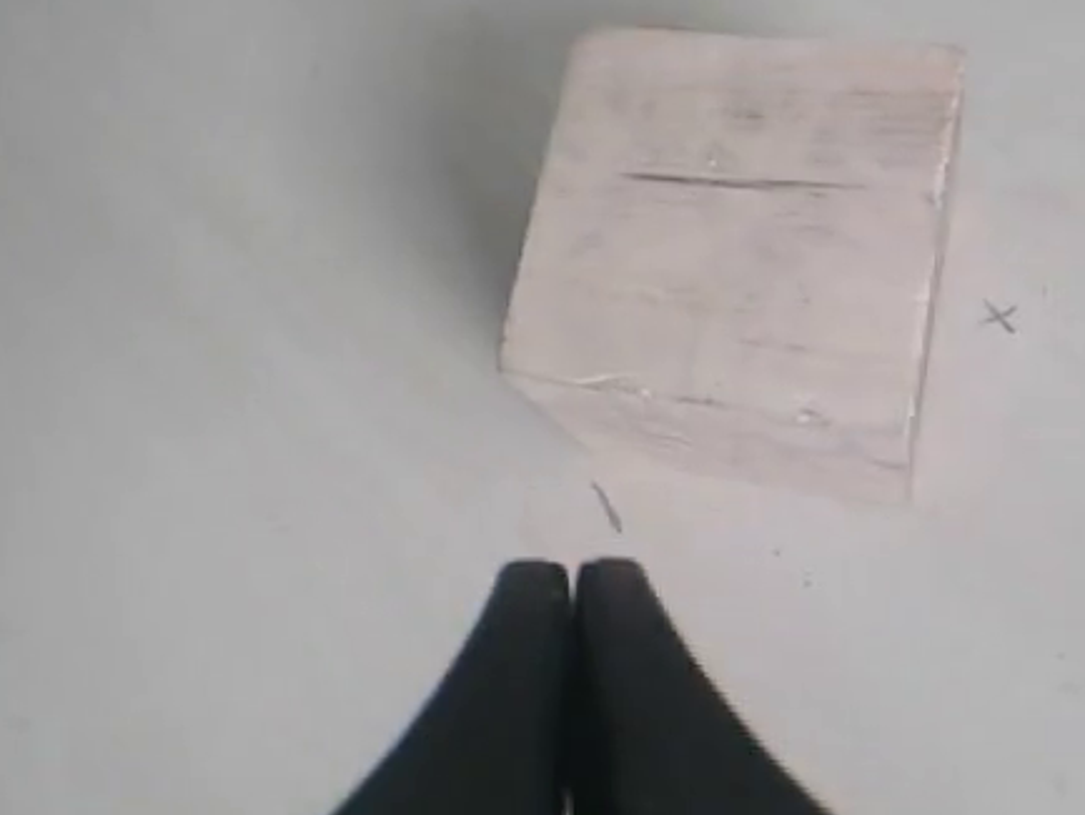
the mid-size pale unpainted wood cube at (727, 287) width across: 3.1 inches.
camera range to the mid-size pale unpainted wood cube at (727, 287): 9.1 inches.
